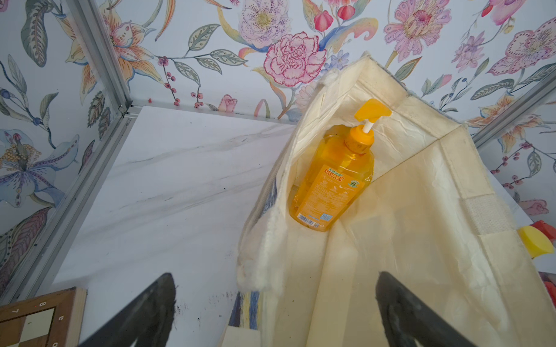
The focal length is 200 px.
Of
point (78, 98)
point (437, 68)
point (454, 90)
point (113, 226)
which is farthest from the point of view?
point (454, 90)

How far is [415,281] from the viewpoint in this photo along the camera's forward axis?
25.6 centimetres

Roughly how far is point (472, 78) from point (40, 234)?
1082 millimetres

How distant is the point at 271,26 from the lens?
454 mm

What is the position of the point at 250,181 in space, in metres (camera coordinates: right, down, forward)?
(-0.064, 0.016, 0.467)

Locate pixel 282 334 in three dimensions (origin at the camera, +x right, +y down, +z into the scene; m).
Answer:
(0.006, 0.226, 0.309)

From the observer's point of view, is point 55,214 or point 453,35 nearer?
point 55,214

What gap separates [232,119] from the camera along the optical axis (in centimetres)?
57.3

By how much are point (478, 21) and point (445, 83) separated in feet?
0.491

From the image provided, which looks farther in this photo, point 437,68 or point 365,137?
point 437,68

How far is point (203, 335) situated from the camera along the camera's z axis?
0.978 ft

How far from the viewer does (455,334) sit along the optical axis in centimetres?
6.2

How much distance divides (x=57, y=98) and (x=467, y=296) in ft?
2.190

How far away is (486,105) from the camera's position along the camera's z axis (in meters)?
0.676

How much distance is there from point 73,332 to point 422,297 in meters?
0.429

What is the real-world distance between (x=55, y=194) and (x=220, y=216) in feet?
1.038

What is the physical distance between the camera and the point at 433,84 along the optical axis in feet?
1.996

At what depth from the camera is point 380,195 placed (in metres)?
0.326

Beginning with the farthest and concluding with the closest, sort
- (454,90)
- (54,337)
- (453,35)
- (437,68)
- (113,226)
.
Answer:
(454,90)
(437,68)
(453,35)
(113,226)
(54,337)

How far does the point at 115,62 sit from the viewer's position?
470 mm

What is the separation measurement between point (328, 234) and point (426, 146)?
228 mm

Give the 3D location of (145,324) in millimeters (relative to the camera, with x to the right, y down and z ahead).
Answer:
(-49, 52, 76)
